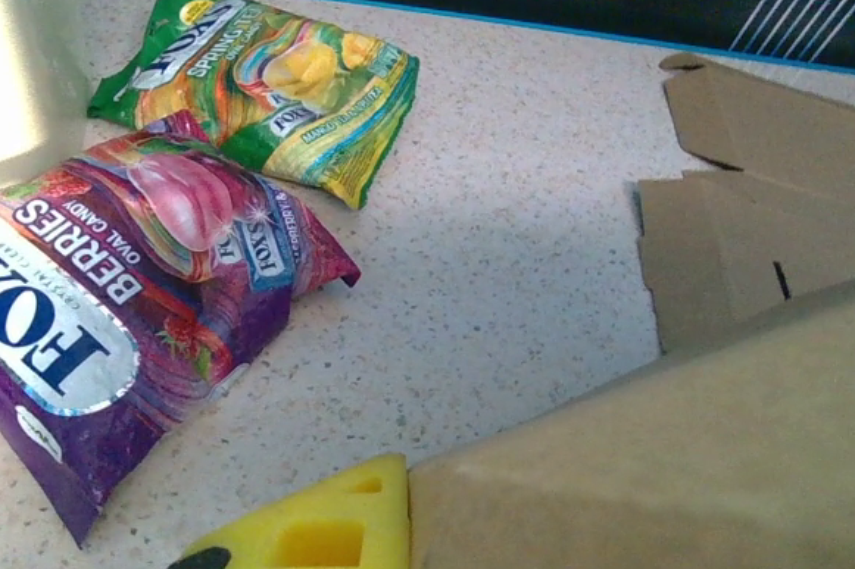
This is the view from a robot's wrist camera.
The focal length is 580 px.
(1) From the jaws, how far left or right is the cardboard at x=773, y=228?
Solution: right by 8.8 inches
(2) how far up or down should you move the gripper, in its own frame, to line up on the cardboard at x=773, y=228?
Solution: down by 2.3 inches
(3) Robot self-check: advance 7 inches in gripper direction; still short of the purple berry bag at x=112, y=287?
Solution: no
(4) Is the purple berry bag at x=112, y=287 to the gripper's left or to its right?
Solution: left
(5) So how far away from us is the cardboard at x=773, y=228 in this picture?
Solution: ~14.1 inches
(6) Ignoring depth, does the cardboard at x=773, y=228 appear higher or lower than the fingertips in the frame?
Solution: higher
